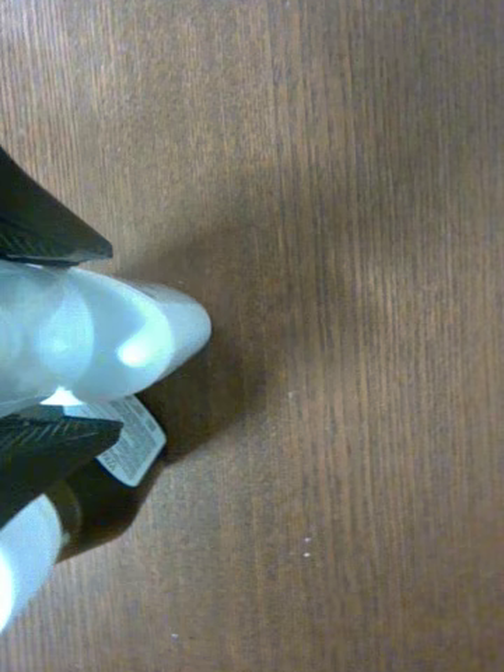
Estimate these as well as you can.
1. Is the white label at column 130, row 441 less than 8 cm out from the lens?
no
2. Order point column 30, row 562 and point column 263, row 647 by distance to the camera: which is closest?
Closer: point column 30, row 562
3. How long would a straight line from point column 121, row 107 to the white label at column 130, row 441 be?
14 cm
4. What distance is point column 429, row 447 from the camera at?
Point column 429, row 447 sits about 20 cm away.
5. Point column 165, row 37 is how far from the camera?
Maybe 18 cm.
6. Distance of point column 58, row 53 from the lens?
It's 19 cm away.
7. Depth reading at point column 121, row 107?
Close to 19 cm.
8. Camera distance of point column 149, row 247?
Around 19 cm.
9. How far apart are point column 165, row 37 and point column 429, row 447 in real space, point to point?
I'd say 21 cm.
